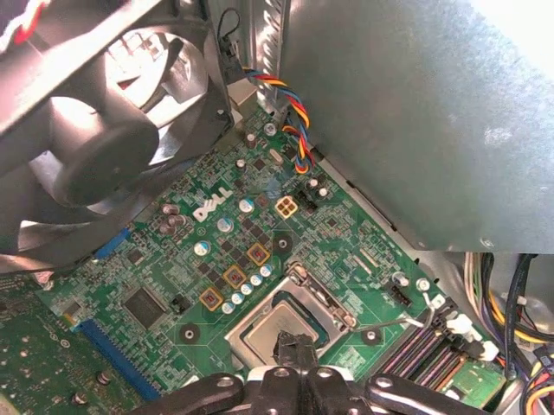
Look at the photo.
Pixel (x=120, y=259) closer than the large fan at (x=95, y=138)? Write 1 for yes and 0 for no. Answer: 0
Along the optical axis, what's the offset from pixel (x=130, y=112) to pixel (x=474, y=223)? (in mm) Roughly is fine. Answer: 38
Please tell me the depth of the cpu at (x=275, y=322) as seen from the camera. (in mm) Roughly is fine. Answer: 196
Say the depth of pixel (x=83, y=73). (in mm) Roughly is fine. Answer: 79
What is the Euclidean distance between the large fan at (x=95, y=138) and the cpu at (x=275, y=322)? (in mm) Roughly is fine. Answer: 141
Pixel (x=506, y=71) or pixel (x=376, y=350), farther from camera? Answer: pixel (x=376, y=350)
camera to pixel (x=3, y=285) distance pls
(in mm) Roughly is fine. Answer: 166
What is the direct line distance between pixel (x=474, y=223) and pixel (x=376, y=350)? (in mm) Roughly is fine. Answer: 103
